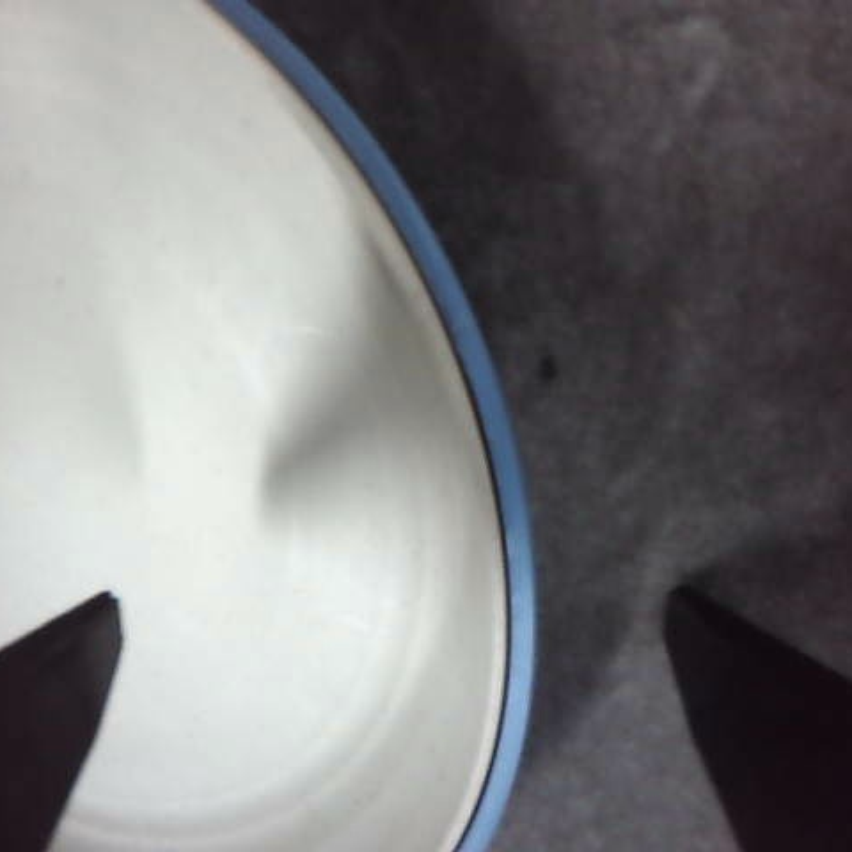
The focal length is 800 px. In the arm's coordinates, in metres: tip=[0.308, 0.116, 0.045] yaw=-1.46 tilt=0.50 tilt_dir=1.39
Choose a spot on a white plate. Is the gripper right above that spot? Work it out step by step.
White plate: at (135, 355)
Going straight down, the gripper lands at: (424, 592)
Offset right in the picture ≈ -0.059 m
Offset up in the picture ≈ 0.035 m
Picture right, in the arm's axes = (cos(yaw), sin(yaw)) = (cos(-1.46), sin(-1.46)) = (0.111, -0.994)
Picture up, in the arm's axes = (-sin(yaw), cos(yaw)) = (0.994, 0.111)
Move = offset right × picture right + offset up × picture up = -0.059 × (0.111, -0.994) + 0.035 × (0.994, 0.111) = (0.028, 0.063) m
Goal = tip + move = (0.308, 0.116) + (0.028, 0.063) = (0.336, 0.179) m
Distance to move = √(0.028² + 0.063²) = 0.069 m
Lined up (within 0.02 m)? 0.069 ≥ 0.02, so no
